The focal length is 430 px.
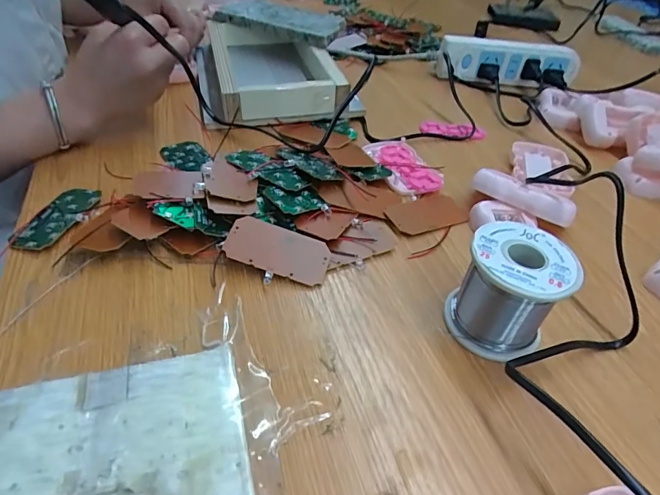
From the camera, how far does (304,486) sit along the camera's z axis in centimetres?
20.9

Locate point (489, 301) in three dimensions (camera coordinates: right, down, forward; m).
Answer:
(0.097, 0.033, 0.261)

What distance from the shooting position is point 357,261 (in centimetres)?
32.2

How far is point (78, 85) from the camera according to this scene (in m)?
0.40

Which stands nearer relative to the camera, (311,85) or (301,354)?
(301,354)

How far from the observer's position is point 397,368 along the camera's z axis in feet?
0.85

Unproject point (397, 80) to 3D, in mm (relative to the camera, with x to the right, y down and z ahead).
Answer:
(104, -260, 668)

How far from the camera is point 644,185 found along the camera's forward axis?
1.390ft

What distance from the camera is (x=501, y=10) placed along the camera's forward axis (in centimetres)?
87.1

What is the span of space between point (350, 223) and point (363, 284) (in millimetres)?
61

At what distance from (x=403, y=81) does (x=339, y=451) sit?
0.59m

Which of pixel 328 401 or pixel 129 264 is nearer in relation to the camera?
pixel 328 401

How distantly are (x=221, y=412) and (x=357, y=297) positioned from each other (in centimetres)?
11.8

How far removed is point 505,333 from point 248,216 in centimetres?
19.4

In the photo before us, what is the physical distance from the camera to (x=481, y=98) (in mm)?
583

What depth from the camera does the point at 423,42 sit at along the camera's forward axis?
27.88 inches

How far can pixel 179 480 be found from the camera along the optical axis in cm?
20.0

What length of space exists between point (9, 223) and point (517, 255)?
0.54m

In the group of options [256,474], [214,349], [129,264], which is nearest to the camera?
[256,474]

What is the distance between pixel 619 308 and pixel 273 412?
0.830ft

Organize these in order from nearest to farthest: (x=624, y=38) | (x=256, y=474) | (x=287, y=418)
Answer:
(x=256, y=474)
(x=287, y=418)
(x=624, y=38)

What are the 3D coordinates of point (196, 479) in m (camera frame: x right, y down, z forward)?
(-0.063, 0.109, 0.201)
